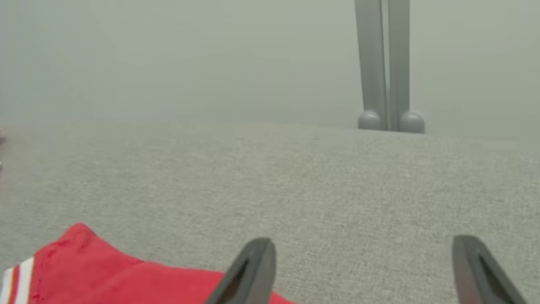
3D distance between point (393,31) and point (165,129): 14.4 in.
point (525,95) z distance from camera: 23.7 in.
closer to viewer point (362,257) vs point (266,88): Point (362,257).
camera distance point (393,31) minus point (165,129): 6.8 in.
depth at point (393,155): 14.1 in.
